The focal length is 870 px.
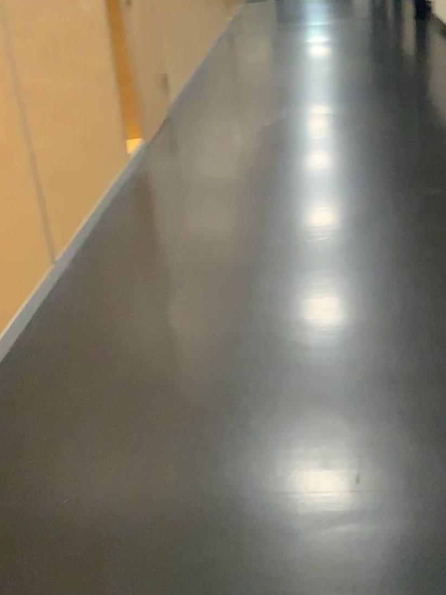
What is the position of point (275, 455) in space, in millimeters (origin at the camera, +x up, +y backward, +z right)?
(-439, -2433, 145)

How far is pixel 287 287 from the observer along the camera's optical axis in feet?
11.3

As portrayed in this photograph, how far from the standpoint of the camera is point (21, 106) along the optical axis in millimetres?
3551

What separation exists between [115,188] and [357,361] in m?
2.48

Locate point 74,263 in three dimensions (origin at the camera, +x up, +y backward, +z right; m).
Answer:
(0.16, -3.99, -0.68)

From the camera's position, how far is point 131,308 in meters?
3.45

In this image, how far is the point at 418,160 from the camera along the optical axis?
4.77 meters

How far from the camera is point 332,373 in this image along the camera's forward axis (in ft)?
9.19

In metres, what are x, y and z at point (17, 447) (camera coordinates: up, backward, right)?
(-0.45, -2.62, -0.62)

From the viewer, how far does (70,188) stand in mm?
4207

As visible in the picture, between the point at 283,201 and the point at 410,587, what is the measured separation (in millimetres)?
2735

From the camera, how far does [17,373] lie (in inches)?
121

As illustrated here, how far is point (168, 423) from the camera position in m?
2.65

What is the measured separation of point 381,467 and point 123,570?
0.73 m

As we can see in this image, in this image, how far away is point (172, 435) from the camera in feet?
8.46
